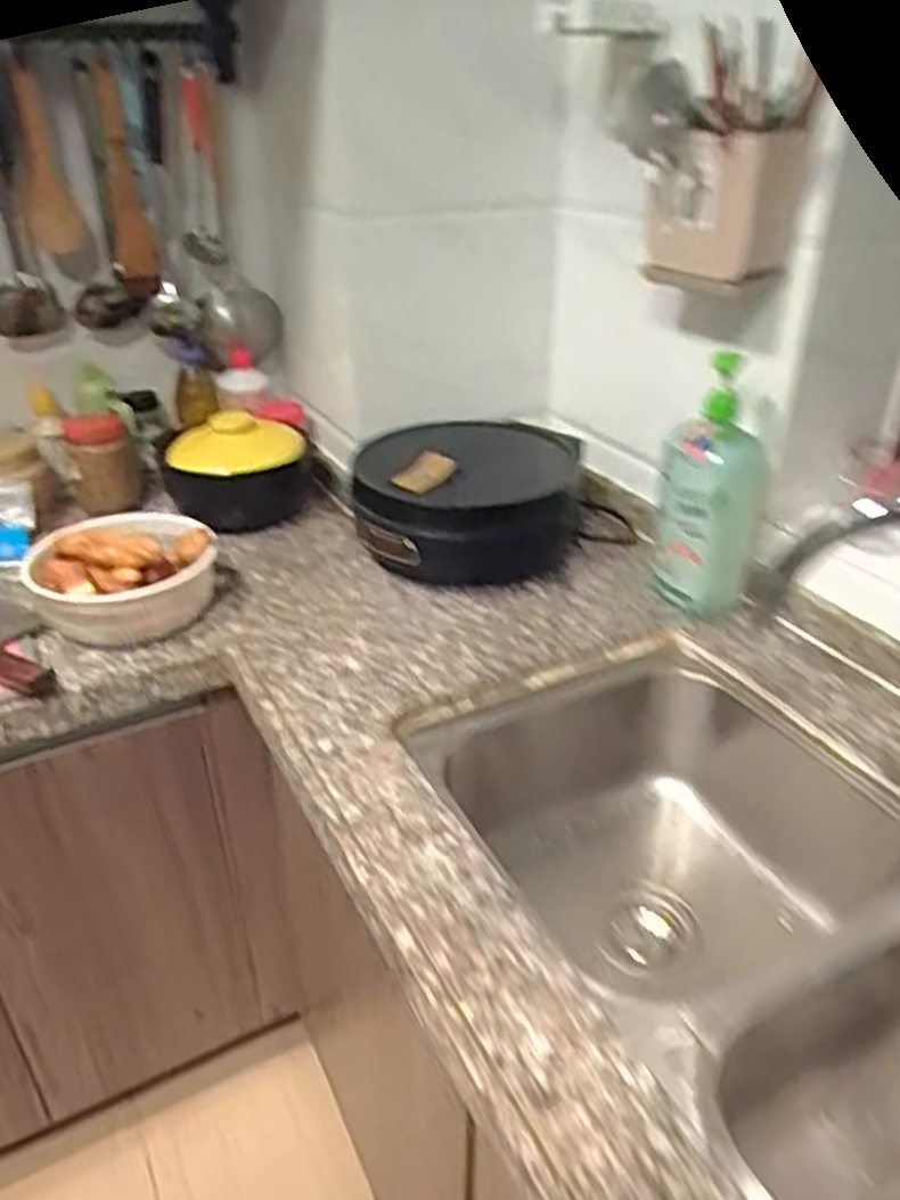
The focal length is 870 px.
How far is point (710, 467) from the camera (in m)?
0.942
